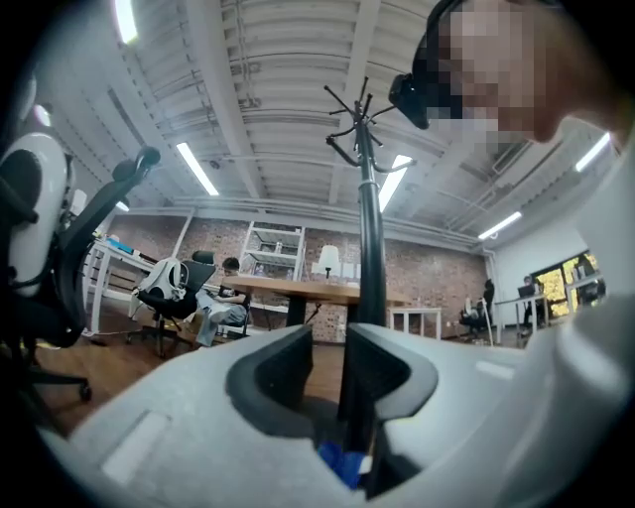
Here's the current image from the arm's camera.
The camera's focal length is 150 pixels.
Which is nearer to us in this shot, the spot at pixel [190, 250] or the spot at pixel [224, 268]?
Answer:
The spot at pixel [224, 268]
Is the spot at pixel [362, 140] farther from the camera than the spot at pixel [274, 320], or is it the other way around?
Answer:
The spot at pixel [274, 320]
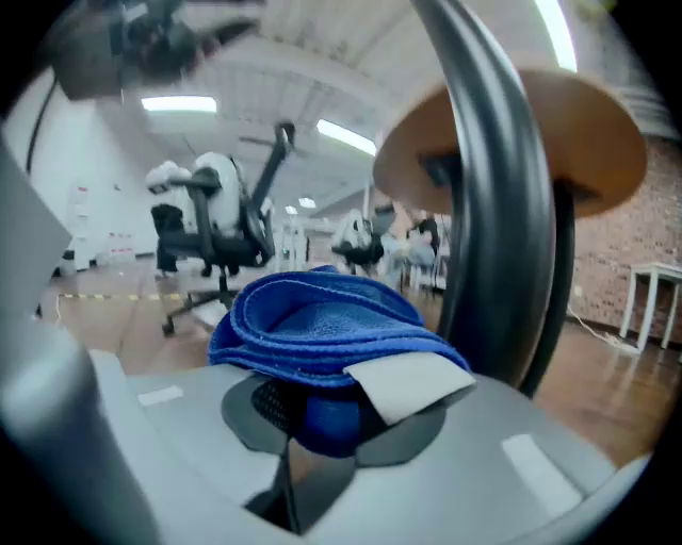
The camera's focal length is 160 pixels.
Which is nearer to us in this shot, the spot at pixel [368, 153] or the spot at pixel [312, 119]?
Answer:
The spot at pixel [312, 119]
